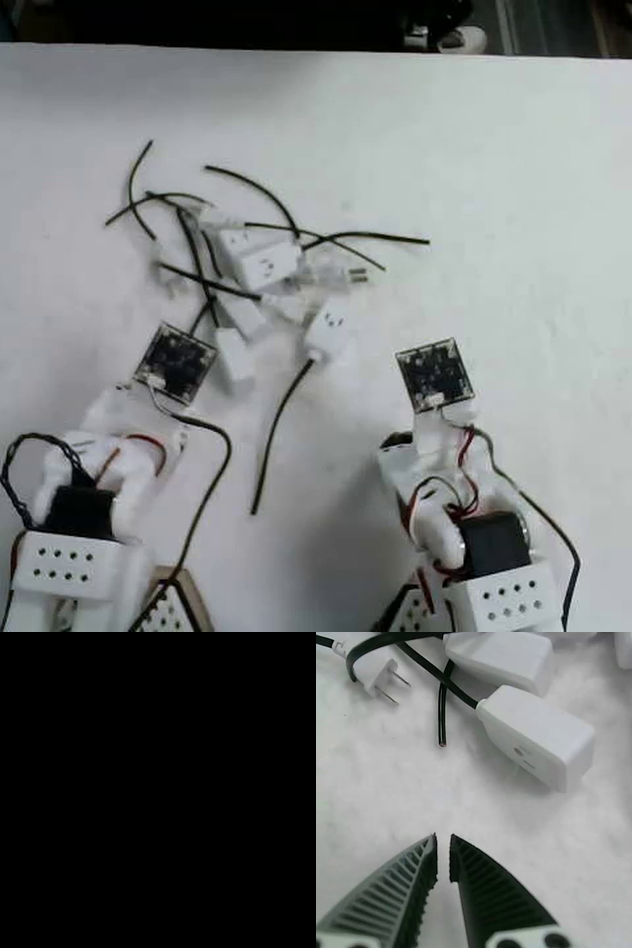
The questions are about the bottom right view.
> Is the outlet socket located at (537,737) nearer the camera than the point at (325,749), or is it the reverse?
the outlet socket located at (537,737)
> More than 8 inches between the camera and the point at (488,812)?
no
> What depth does the camera see the loose two-prong plug located at (378,678) at? (Unit: inches)
6.3 inches
> Please report the distance between the lens and the point at (421,711). (Unit: inches)
6.1 inches
> For this image, determine the depth of the point at (436,729). (Unit: inches)
5.9 inches
> Could you figure out which of the point at (542,674) and the point at (362,659) is farther away?
the point at (362,659)
